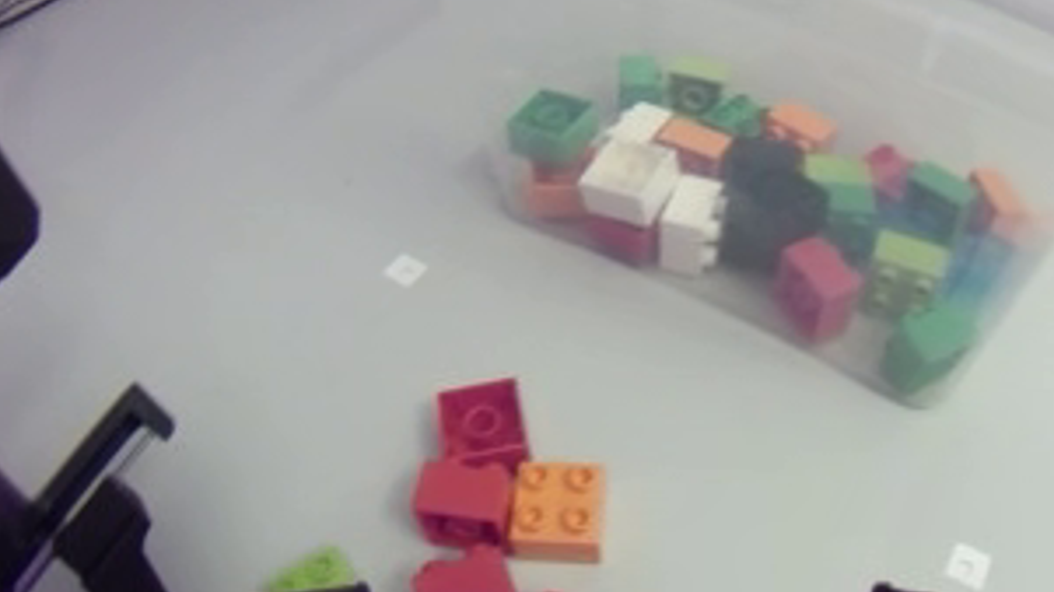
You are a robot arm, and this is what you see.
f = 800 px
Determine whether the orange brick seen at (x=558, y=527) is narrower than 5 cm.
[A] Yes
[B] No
[A]
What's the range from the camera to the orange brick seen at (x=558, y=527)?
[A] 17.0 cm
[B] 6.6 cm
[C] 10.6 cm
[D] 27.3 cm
[D]
